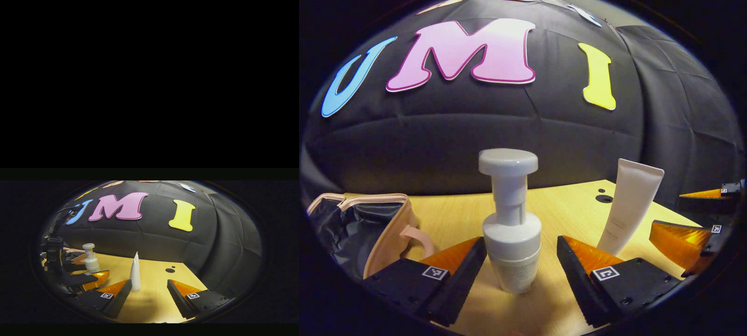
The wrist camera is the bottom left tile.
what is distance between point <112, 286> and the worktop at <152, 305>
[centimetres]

I get 13.7 cm.

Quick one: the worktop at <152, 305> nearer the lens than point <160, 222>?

yes

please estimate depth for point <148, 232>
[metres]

It's 0.394 m away.

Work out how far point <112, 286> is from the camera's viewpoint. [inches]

I'd say 4.1 in.

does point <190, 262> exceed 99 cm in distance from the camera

no

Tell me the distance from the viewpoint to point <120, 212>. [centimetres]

Roughly 29.5 cm from the viewpoint.

